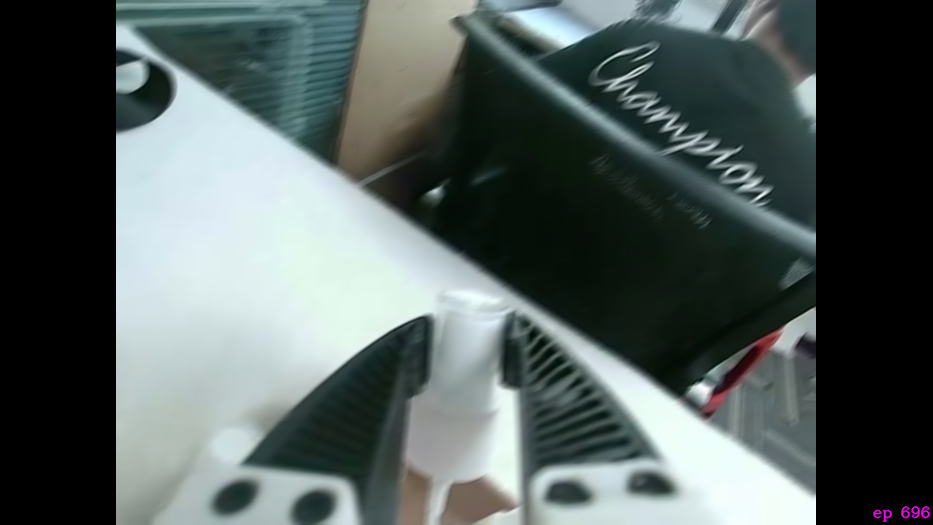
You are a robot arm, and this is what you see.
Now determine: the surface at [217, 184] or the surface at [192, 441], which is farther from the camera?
The surface at [217, 184]
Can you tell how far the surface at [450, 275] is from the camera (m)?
Around 0.526 m
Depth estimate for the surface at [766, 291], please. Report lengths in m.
Around 0.529 m
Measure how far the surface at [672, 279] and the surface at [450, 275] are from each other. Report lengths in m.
Around 0.254 m
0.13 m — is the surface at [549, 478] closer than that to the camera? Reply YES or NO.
YES
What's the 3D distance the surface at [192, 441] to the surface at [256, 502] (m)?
Around 0.281 m
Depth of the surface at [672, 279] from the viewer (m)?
Around 0.564 m
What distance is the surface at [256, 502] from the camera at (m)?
Around 0.072 m
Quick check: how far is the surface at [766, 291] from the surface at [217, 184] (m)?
Around 0.576 m
